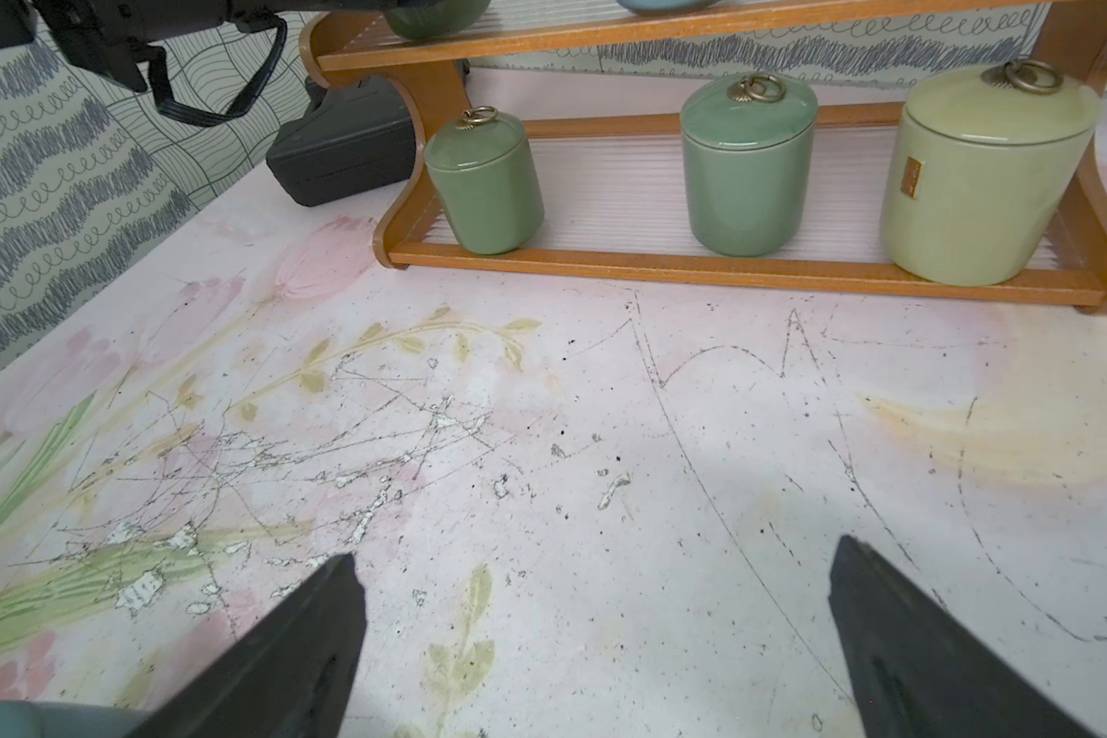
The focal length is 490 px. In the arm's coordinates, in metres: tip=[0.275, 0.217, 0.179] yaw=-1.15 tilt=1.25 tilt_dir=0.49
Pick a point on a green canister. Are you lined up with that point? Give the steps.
Green canister: at (748, 116)
Where the gripper would land if it went straight down: (669, 707)
Error right in the image ≈ 0.077 m
Error up in the image ≈ 0.234 m
Image right, in the arm's axes = (cos(yaw), sin(yaw)) = (cos(-1.15), sin(-1.15)) = (0.408, -0.913)
Image up, in the arm's axes = (-sin(yaw), cos(yaw)) = (0.913, 0.408)
Move = error right × image right + error up × image up = 0.077 × (0.408, -0.913) + 0.234 × (0.913, 0.408) = (0.245, 0.025) m
Target = tip + move = (0.275, 0.217) + (0.245, 0.025) = (0.520, 0.242) m
Length of the move = √(0.245² + 0.025²) = 0.246 m
Lined up (within 0.02 m)? 0.246 ≥ 0.02, so no
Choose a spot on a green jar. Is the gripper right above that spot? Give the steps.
Green jar: at (996, 129)
Where the gripper would land if it went straight down: (669, 707)
Error right in the image ≈ 0.179 m
Error up in the image ≈ 0.182 m
Image right, in the arm's axes = (cos(yaw), sin(yaw)) = (cos(-1.15), sin(-1.15)) = (0.408, -0.913)
Image up, in the arm's axes = (-sin(yaw), cos(yaw)) = (0.913, 0.408)
Move = error right × image right + error up × image up = 0.179 × (0.408, -0.913) + 0.182 × (0.913, 0.408) = (0.239, -0.089) m
Target = tip + move = (0.275, 0.217) + (0.239, -0.089) = (0.514, 0.128) m
Length of the move = √(0.239² + (-0.089)²) = 0.255 m
Lined up (within 0.02 m)? 0.255 ≥ 0.02, so no
